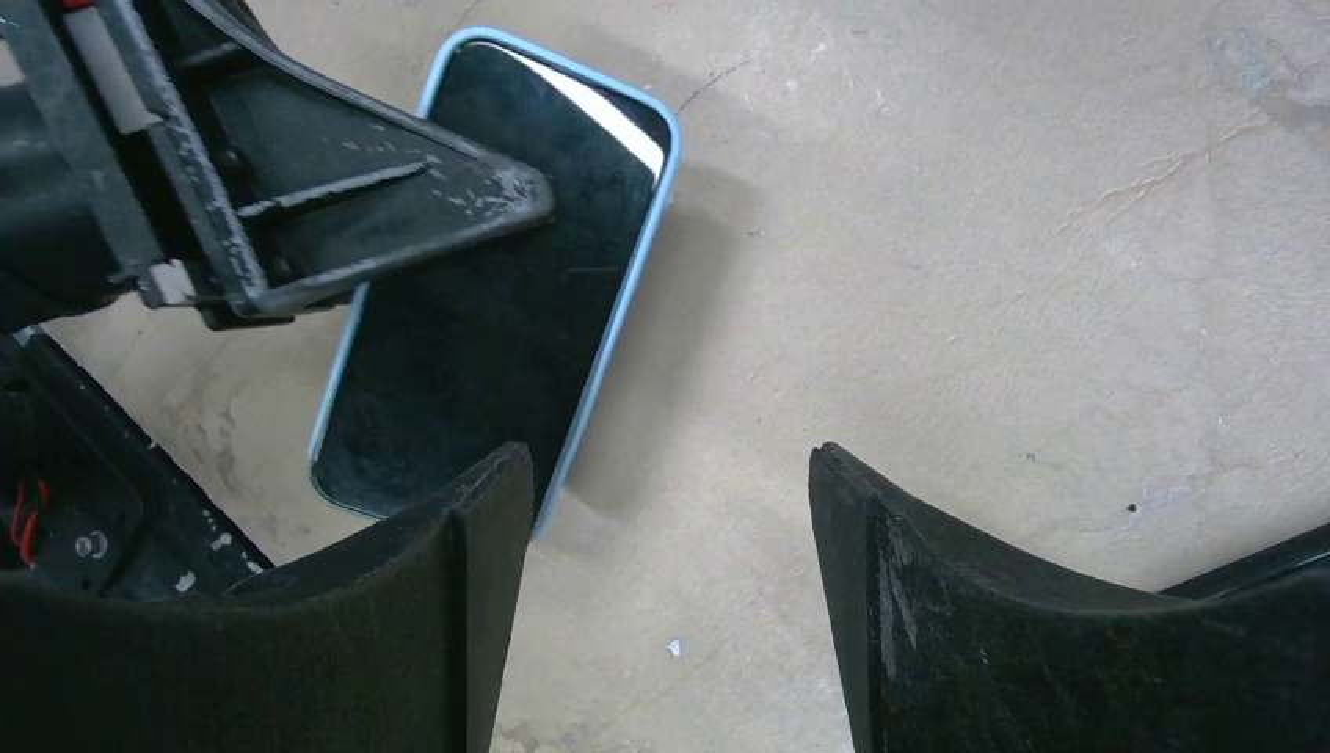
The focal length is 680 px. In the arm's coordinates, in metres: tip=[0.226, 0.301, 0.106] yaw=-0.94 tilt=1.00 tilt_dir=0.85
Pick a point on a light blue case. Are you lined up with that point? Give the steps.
Light blue case: pixel (477, 32)
Going straight down, the gripper lands at: (761, 448)
Offset right in the image ~ -0.065 m
Offset up in the image ~ 0.120 m
Image right, in the arm's axes = (cos(yaw), sin(yaw)) = (cos(-0.94), sin(-0.94)) = (0.590, -0.808)
Image up, in the arm's axes = (-sin(yaw), cos(yaw)) = (0.808, 0.590)
Move = offset right * image right + offset up * image up = -0.065 * (0.590, -0.808) + 0.120 * (0.808, 0.590) = (0.059, 0.123) m
Goal = tip + move = (0.226, 0.301) + (0.059, 0.123) = (0.285, 0.424) m
Distance to move = sqrt(0.059**2 + 0.123**2) = 0.136 m
Lined up (within 0.02 m)? 0.136 >= 0.02, so no
